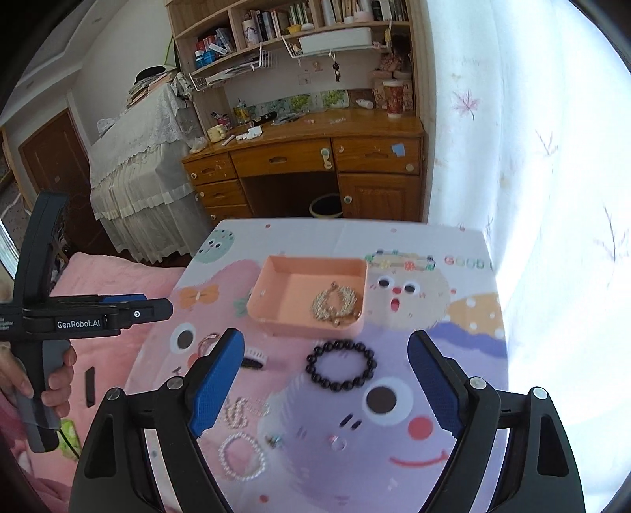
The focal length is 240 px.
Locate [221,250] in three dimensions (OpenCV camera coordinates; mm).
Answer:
(-252, -49, 544)

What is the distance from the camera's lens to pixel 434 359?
0.282 feet

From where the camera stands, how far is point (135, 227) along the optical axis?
1.385m

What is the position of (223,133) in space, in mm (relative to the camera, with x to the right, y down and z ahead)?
(-540, -727, 1042)

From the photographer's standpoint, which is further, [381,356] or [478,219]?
[478,219]

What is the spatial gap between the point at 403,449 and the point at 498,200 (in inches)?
15.77

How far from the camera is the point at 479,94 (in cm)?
31.1

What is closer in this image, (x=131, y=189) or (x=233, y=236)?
(x=233, y=236)

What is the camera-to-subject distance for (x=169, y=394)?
0.064 m

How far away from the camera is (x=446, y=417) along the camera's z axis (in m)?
0.067

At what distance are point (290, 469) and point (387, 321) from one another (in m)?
0.259

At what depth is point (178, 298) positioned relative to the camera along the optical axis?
464 mm

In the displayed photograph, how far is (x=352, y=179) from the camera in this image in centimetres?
93.9

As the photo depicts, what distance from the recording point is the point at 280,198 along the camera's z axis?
4.708ft

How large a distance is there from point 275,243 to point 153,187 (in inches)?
46.17

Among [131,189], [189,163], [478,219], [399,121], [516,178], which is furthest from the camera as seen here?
[131,189]

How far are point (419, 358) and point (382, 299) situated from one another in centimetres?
28.8

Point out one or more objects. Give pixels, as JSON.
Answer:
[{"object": "black bead bracelet", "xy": [341, 365]}]
